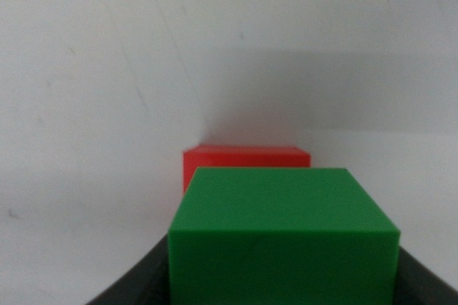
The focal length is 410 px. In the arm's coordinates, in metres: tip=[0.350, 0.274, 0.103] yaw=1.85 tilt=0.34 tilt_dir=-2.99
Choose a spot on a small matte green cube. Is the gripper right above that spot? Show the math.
Small matte green cube: at (283, 237)
Spot straight below the gripper: (270, 273)
Error right in the picture ≈ 0.001 m
Error up in the picture ≈ 0.015 m
Picture right, in the arm's axes = (cos(yaw), sin(yaw)) = (cos(1.85), sin(1.85)) = (-0.276, 0.961)
Picture up, in the arm's axes = (-sin(yaw), cos(yaw)) = (-0.961, -0.276)
Move = error right · picture right + error up · picture up = 0.001 · (-0.276, 0.961) + 0.015 · (-0.961, -0.276) = (-0.015, -0.003) m
Target = tip + move = (0.350, 0.274) + (-0.015, -0.003) = (0.335, 0.271) m
Distance to move = √((-0.015)² + (-0.003)²) = 0.015 m
Lined up (within 0.02 m)? 0.015 < 0.02, so yes
